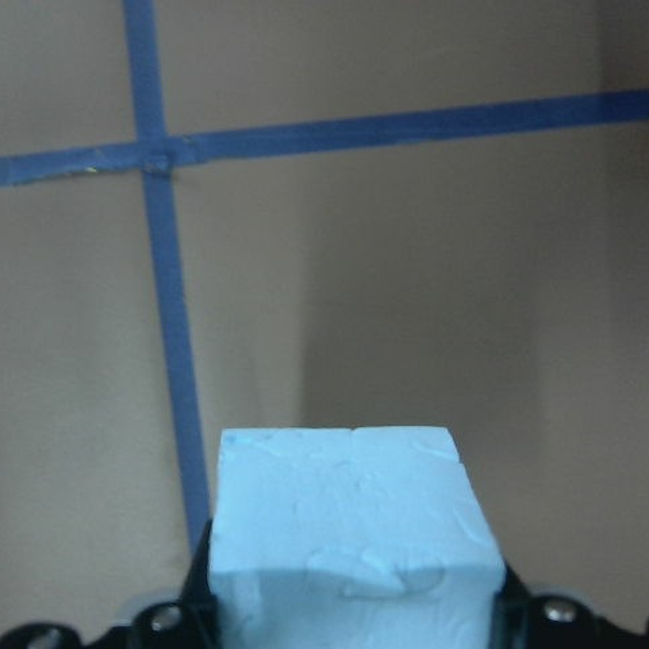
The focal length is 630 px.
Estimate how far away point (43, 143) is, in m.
0.206
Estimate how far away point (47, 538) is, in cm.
22.5
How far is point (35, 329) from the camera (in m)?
0.215
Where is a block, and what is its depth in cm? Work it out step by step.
Position in the image: (352, 540)
Edge pixels: (211, 538), (494, 538)
Size in pixels = 494 - 211 = 283 px
True size ≈ 5.5 cm
Depth = focal length * true size / size in pixels = 630 * 5.5 / 283 = 12.2 cm
